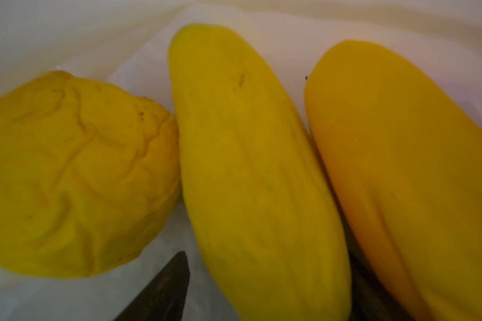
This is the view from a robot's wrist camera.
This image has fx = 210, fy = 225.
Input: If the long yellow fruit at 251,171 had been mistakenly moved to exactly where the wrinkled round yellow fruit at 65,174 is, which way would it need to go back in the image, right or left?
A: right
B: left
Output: A
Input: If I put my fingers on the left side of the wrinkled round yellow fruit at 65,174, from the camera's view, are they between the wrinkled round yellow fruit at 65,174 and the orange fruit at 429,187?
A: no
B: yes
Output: A
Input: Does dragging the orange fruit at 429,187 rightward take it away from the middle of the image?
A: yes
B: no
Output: A
